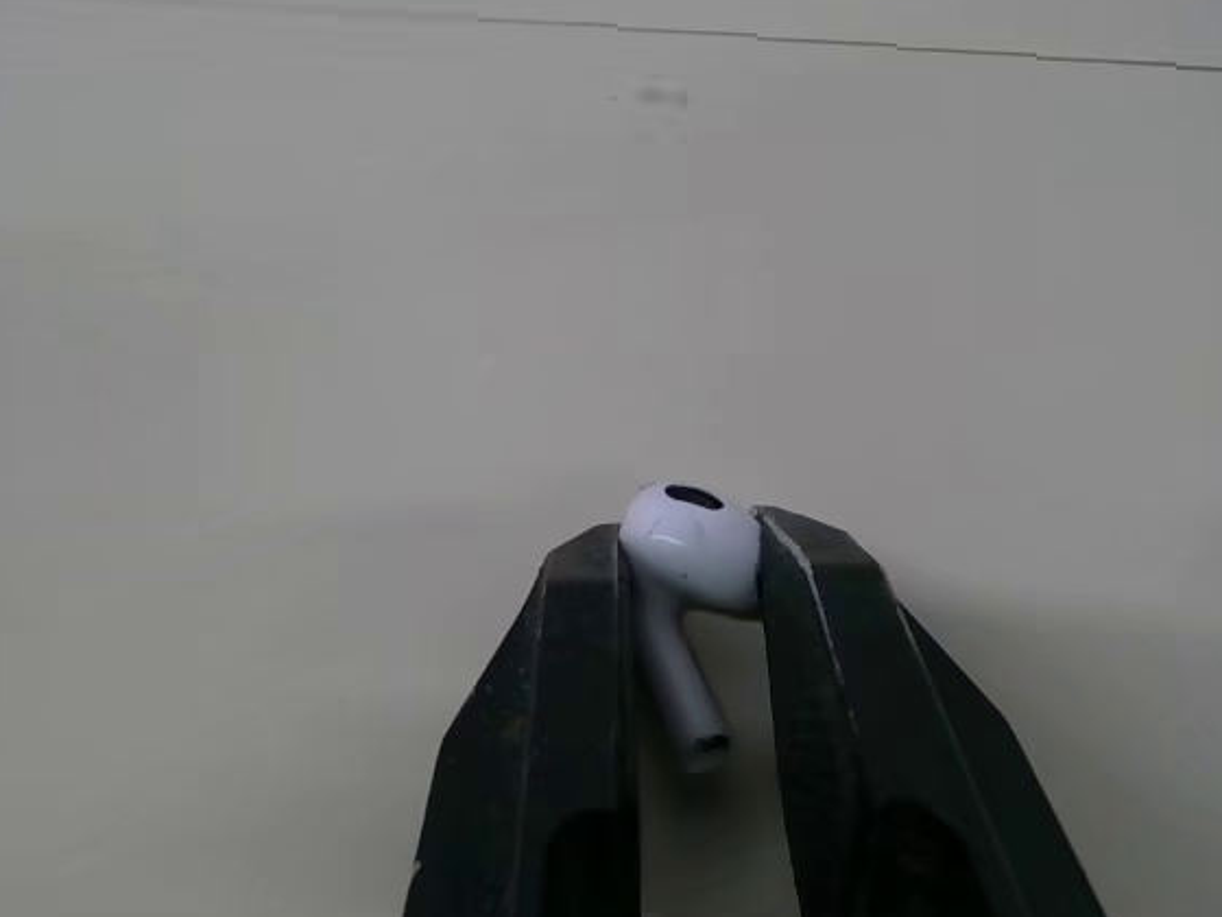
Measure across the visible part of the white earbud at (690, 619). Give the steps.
Actual size ≈ 3.0 cm
Endpoints: (690, 487), (690, 771)
Size in the image = 771 - 487 = 284 px
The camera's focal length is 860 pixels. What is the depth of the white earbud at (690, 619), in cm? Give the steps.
Distance from the camera = focal length × actual size / size in the image = 860 × 3.0 / 284 = 9.1 cm
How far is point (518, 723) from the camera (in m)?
0.066
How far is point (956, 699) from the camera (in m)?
0.066
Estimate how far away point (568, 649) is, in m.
0.070
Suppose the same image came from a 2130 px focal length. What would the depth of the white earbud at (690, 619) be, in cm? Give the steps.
Distance from the camera = focal length × actual size / size in the image = 2130 × 3.0 / 284 = 22.5 cm
